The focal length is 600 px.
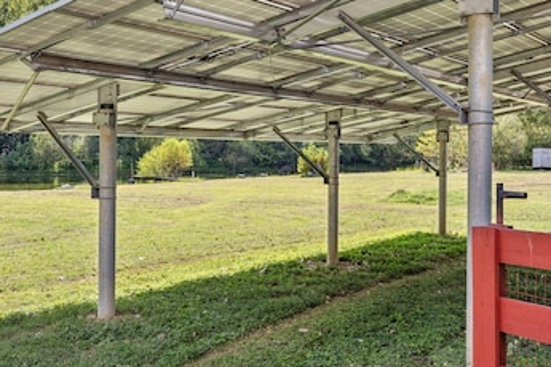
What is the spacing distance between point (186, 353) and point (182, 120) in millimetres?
4847

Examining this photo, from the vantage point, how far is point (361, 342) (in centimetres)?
589

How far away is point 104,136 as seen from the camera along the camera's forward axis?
7.30 metres

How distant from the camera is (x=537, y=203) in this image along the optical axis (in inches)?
828

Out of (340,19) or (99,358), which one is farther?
(99,358)

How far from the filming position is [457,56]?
23.0 ft

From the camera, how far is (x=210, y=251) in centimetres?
1291

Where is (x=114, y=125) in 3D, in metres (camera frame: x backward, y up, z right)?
(-7.26, 0.70, -1.88)

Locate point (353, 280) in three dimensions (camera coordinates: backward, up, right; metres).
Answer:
(-8.99, -1.44, 1.19)

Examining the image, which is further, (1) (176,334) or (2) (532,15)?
(1) (176,334)

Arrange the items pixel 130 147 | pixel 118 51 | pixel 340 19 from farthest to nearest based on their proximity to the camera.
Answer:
pixel 130 147
pixel 118 51
pixel 340 19

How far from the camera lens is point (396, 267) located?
9857mm

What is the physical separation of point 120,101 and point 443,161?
7915 mm

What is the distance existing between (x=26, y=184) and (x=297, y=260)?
30.9m

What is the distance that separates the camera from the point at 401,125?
13.2 metres

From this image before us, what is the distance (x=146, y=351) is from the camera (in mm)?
6158

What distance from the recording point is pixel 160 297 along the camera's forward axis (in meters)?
8.41

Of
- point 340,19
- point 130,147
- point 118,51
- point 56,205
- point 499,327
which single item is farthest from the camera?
point 130,147

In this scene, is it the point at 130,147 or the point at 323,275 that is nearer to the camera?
the point at 323,275

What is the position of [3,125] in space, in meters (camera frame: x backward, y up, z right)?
(-8.55, 0.81, -3.67)

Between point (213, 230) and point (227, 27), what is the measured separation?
1135cm

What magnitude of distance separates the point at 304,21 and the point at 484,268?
117 inches

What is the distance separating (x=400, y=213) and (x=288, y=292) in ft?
38.7
